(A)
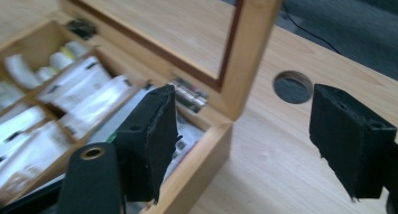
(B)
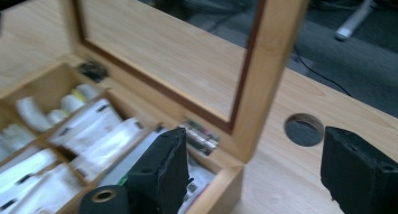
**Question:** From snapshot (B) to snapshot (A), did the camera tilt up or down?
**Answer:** down

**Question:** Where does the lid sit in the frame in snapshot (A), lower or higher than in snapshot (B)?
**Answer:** higher

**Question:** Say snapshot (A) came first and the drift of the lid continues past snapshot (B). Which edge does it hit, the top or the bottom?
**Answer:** the bottom

